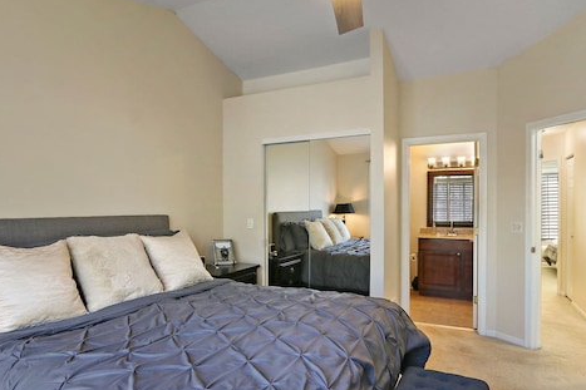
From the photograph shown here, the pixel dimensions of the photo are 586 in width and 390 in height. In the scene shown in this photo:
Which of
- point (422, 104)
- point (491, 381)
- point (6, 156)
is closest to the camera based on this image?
point (6, 156)

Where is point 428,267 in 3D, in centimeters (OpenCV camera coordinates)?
(201, 109, 582)

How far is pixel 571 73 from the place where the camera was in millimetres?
3358

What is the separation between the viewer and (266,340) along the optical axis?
1.70 m

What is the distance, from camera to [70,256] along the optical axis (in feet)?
7.74

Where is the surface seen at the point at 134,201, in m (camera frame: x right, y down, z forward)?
(-1.40, 0.06, 3.32)

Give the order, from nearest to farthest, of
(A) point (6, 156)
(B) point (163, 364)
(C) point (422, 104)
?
(B) point (163, 364), (A) point (6, 156), (C) point (422, 104)

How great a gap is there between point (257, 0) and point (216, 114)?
4.28 ft

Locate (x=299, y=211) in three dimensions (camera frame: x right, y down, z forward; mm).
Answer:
(60, 178, 4111)

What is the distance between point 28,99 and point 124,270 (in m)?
1.36

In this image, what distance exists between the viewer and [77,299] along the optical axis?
2097 millimetres

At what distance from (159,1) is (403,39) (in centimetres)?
233

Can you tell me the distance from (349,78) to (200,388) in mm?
3578

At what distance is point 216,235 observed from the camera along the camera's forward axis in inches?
169

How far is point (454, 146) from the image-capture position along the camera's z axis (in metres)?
6.06

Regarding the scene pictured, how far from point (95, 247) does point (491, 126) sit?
396 cm

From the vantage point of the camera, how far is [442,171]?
6.40 m

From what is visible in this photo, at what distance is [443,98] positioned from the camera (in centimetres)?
438

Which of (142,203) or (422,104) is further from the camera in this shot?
(422,104)

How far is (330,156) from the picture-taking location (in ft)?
13.1

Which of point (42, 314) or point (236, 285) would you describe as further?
point (236, 285)

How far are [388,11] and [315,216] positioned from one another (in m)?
2.04

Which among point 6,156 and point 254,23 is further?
point 254,23
